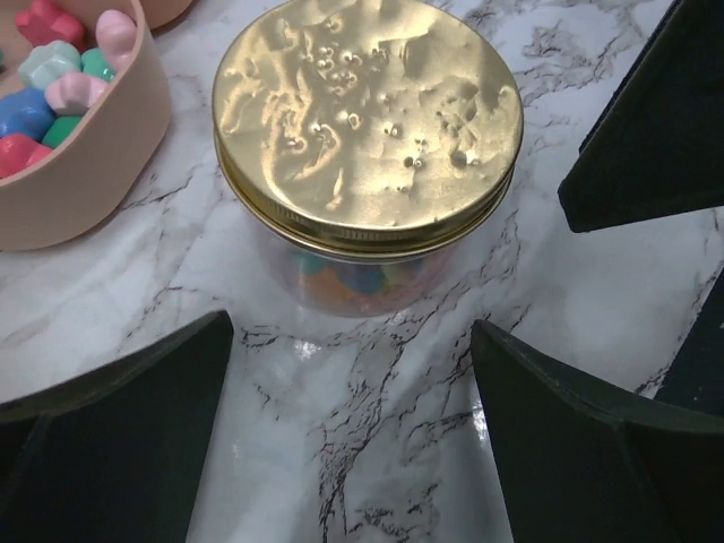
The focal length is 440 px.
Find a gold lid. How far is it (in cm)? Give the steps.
Pixel: (368, 123)
Opposite edges: (215, 128), (520, 128)
Size in the image = 520 - 215 = 305 px
Physical size ≈ 7.8 cm
Depth = focal length · physical size / size in the image = 440 · 7.8 / 305 = 11.3 cm
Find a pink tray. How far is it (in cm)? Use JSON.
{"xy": [114, 171], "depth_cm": 15.1}
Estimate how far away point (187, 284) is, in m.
0.16
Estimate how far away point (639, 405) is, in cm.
7.7
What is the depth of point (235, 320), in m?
0.16
